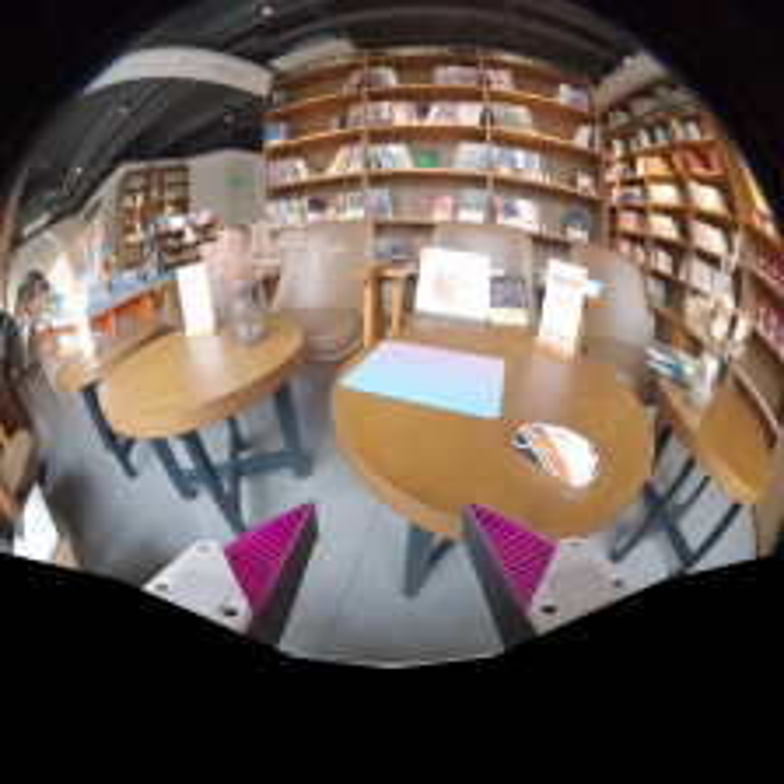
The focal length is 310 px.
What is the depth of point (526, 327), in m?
1.083
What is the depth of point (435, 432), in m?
0.412
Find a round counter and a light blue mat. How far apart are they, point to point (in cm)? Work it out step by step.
Round counter: at (421, 449), depth ≈ 38.2 cm
Light blue mat: at (428, 379), depth ≈ 52.9 cm
Difference across the image ≈ 9.7 cm
Depth difference = 52.9 - 38.2 = 14.7 cm
Straight-line distance = √(difference across the image² + depth difference²) = √(9.7² + 14.7²) = 17.6 cm
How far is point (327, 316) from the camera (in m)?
1.170
